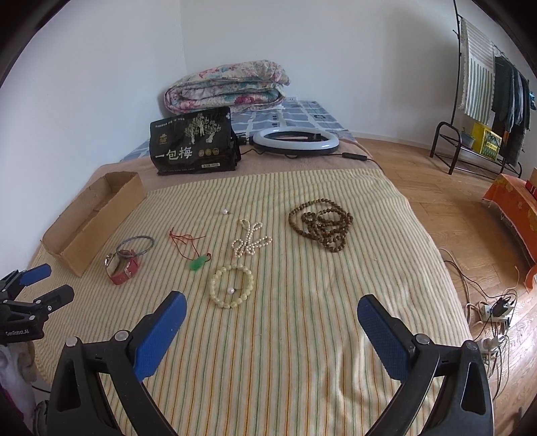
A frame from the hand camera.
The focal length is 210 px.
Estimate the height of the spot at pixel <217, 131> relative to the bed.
It's 9.3 cm up.
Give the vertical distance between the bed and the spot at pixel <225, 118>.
Its height is 11.9 cm.
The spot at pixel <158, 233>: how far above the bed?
Its height is 0.0 cm.
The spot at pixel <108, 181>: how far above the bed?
It's 4.4 cm up.
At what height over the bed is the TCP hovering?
I'd estimate 10.0 cm.
